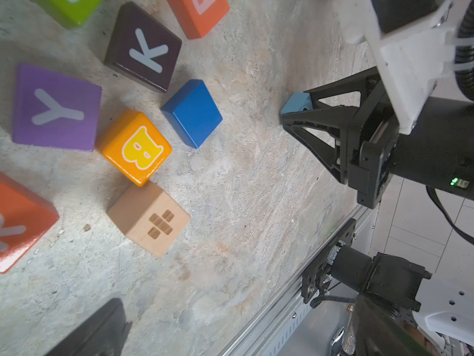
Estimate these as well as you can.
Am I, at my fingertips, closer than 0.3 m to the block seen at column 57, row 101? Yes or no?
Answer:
Yes.
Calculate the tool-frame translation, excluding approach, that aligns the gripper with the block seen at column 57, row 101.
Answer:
Left: 0.076 m, then up: 0.068 m.
